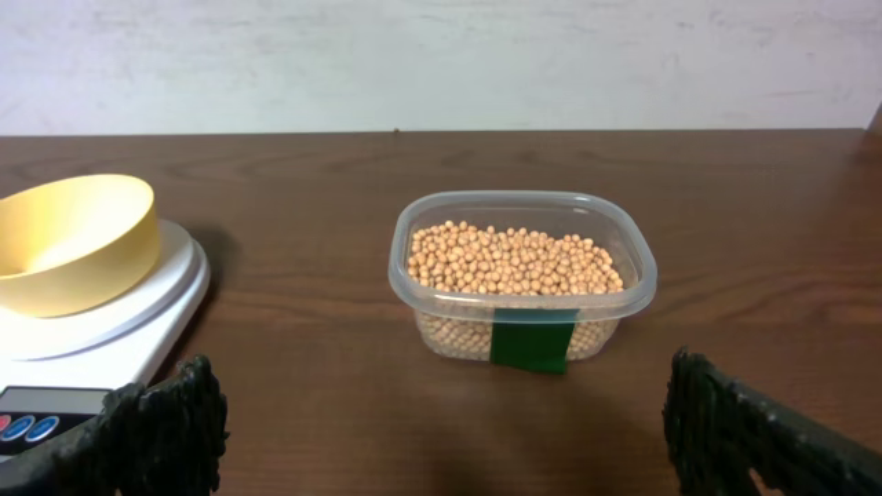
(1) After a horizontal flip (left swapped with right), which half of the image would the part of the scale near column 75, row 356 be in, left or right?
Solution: right
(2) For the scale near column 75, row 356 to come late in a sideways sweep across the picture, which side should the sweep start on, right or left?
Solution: right
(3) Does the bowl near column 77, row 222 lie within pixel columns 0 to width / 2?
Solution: yes
